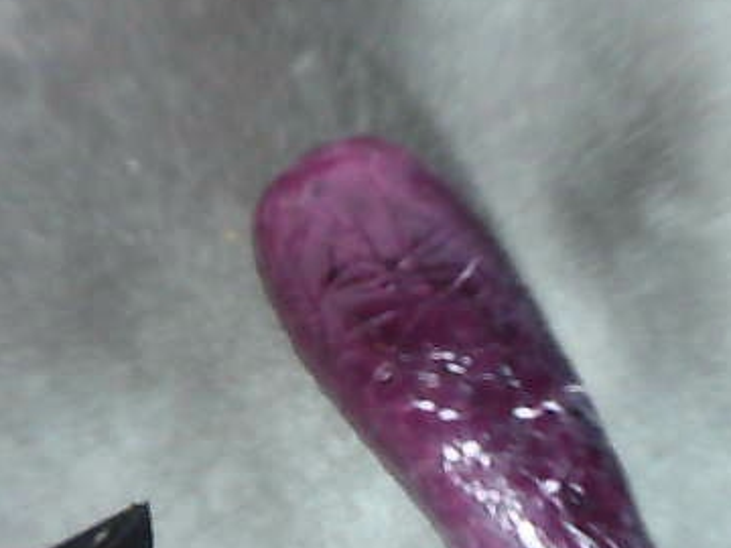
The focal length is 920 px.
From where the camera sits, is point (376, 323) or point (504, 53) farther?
point (504, 53)

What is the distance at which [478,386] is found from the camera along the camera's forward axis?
14.8 cm

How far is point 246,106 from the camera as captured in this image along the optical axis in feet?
0.587

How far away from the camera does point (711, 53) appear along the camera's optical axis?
0.194 m

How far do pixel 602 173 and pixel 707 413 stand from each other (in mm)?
55

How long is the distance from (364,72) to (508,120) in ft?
0.098

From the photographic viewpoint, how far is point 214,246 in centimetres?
17.7

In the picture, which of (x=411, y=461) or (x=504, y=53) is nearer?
(x=411, y=461)

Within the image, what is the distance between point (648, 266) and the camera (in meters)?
0.188

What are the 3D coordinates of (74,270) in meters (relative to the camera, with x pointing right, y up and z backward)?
(-0.052, 0.000, -0.174)

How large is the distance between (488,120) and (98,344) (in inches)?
3.36

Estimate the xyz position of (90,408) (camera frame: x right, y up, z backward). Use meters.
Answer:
(-0.050, -0.025, -0.173)

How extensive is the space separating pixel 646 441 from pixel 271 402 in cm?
7.7

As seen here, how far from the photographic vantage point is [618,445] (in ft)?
0.606

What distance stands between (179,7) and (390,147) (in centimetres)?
4.7

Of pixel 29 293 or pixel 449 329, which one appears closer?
pixel 449 329

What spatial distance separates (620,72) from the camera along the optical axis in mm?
190

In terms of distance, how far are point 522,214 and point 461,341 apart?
0.045 m

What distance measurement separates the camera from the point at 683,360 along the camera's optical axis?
0.613 feet

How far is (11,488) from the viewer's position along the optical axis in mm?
171

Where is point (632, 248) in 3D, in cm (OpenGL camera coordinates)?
(5.5, 0.5, -18.8)
